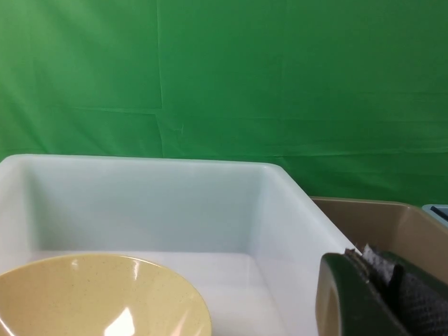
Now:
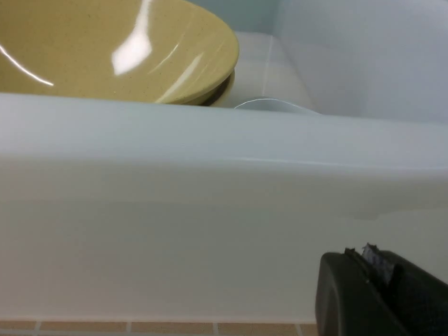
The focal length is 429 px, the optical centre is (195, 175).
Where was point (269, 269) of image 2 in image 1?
out of view
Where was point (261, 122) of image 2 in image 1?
out of view
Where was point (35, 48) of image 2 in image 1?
[39, 319]
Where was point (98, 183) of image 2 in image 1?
out of view
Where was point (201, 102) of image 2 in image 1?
out of view
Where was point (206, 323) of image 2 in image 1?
out of view
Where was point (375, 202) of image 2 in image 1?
out of view
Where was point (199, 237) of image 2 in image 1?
out of view
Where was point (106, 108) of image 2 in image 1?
out of view
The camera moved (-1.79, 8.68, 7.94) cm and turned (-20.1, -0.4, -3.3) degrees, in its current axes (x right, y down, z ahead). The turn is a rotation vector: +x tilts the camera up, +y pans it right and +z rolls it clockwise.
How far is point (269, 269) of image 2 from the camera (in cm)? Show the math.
Same point in image 1: out of view, so can't triangulate
Depth by eye ≈ 20.4 cm
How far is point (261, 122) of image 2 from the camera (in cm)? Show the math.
Same point in image 1: out of view, so can't triangulate
Depth by eye ≈ 15.4 cm
